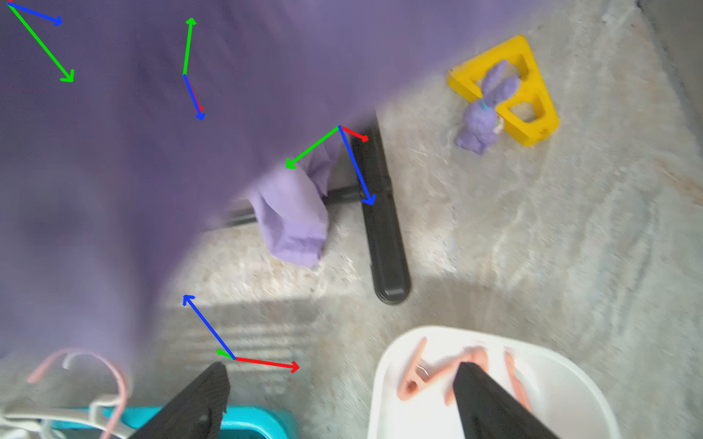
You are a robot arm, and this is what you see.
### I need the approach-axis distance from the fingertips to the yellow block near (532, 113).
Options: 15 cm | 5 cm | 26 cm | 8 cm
26 cm

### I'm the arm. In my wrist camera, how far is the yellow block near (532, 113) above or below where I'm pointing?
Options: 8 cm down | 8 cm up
8 cm up

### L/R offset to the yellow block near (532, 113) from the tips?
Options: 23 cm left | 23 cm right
23 cm right

